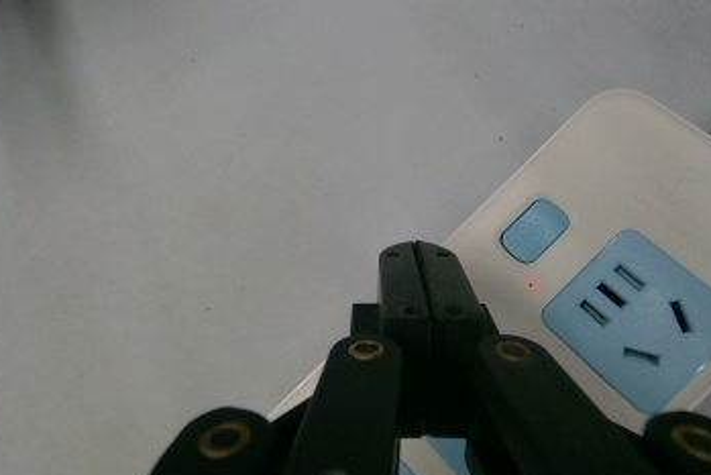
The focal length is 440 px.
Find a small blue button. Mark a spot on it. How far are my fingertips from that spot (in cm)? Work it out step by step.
Where the fingertips would meet: pixel (403, 270), depth ≈ 11.2 cm
Small blue button: pixel (534, 231), depth ≈ 12.0 cm
Ahead = object depth - fingertip depth = 12.0 - 11.2 = 0.8 cm
Right of the fingertips ≈ 3.6 cm
Down from the fingertips ≈ -1.0 cm
Straight-line distance = sqrt(ahead^2 + right^2 + down^2) = sqrt(0.8^2 + 3.6^2 + (-1.0)^2) = 3.8 cm
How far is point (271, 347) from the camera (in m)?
0.159
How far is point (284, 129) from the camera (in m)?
0.182
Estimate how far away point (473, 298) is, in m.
0.078
